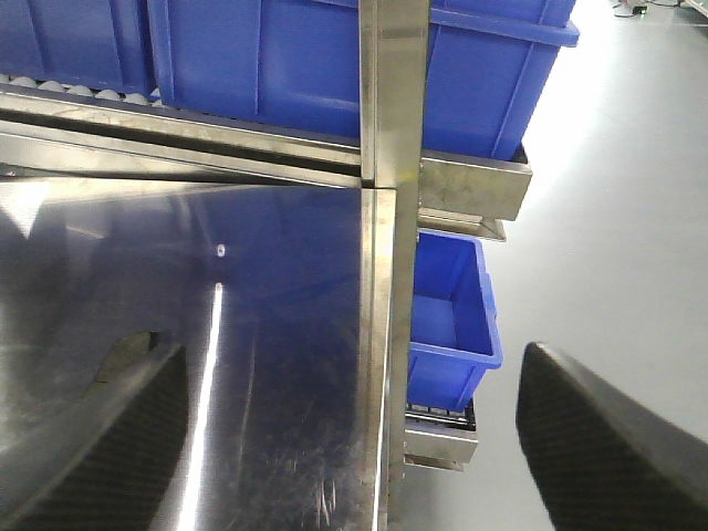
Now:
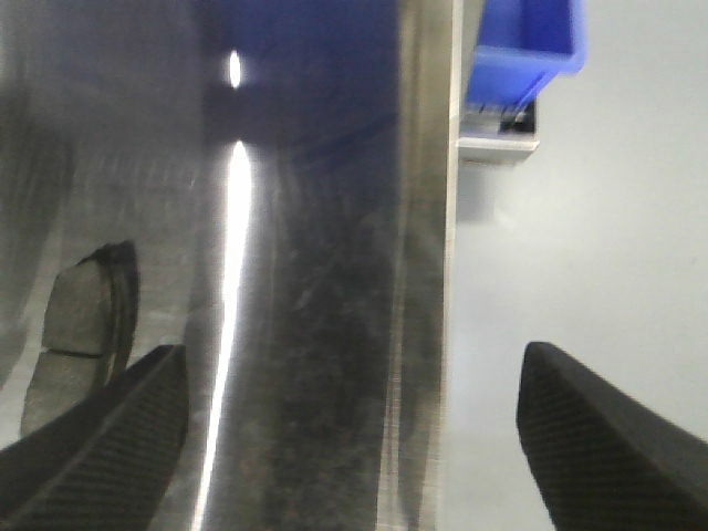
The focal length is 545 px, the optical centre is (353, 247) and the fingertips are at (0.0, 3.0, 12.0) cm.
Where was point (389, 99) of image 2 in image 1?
[351, 266]
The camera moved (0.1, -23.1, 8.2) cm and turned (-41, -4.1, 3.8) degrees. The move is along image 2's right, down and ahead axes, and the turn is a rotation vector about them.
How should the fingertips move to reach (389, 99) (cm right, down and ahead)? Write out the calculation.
Match in image 1: (351, 266)
Lens distortion: small
With the camera's turn undone = (351, 266) rotated by (41, 4.1, -3.8) degrees = (383, -196)
Shift in y = -196 - 99 = -295 px
Pixels from centre = -196 - 247 = -443 px
Depth = (focal length * move down - pixels from centre * move ahead) / shift = (545 * (-23.1) - (-443) * 8.2) / (-295) = (-12589.5 - (-3632.6)) / (-295) = -8956.9 / (-295) = 30.4 cm
Right of the camera = (x - centre x) * depth / focal length = (389 - 353) * 30.4 / 545 = 2.0 cm
Down from the camera = (y - centre y) * depth / focal length = (99 - 247) * 30.4 / 545 = -8.3 cm
From the fingertips = (right, down, depth) - fingertips = (2.0, -8.3, 30.4) - (0.0, 3.0, 12.0) = (2.0, -11.3, 18.4) cm
Between the fingers? no
